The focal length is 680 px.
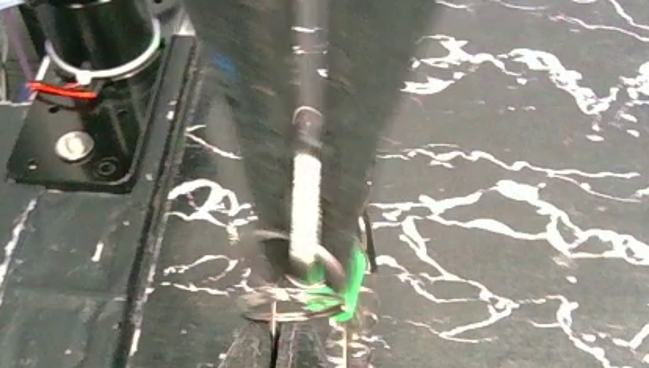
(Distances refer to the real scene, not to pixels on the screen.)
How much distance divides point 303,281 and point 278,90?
1.48 inches

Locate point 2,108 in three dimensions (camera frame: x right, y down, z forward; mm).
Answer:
(-187, -43, 397)

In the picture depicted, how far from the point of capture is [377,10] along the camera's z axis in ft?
0.292

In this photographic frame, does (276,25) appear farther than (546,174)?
No

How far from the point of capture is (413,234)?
13.77 inches

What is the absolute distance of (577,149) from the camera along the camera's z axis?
38.7 centimetres

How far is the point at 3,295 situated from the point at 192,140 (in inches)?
5.08

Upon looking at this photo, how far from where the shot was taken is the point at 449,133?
392 mm

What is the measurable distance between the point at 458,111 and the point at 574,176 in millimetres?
75

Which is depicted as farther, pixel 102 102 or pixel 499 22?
pixel 499 22

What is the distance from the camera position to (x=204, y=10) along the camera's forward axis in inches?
3.56

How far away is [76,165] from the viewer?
368 millimetres

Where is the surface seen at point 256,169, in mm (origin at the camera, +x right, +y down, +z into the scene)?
(-11, -2, 106)

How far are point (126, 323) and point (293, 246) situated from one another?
22.8cm

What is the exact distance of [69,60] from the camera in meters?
0.389

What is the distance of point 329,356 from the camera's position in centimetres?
30.6

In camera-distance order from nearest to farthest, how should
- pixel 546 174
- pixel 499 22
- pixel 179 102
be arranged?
pixel 546 174, pixel 179 102, pixel 499 22
